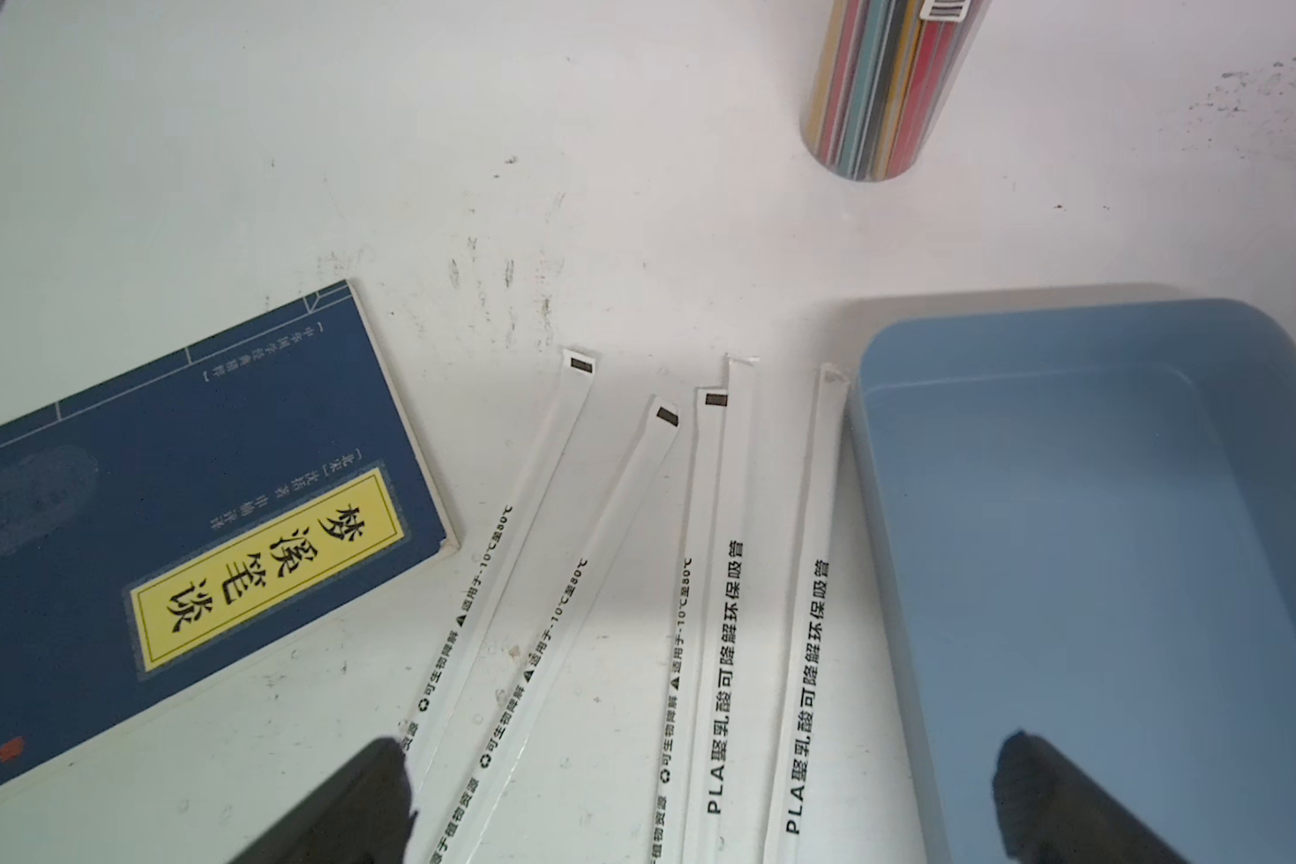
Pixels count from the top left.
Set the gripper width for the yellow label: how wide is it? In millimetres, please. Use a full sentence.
The yellow label measures 30 millimeters across.
